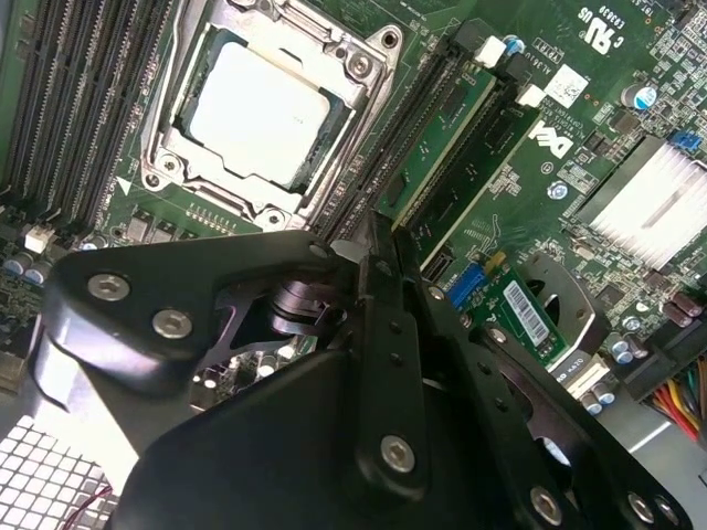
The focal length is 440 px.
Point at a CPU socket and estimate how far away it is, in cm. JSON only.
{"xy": [271, 98], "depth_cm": 15.9}
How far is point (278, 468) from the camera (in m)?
0.06
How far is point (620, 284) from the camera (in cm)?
20.8
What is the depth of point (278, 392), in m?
0.07
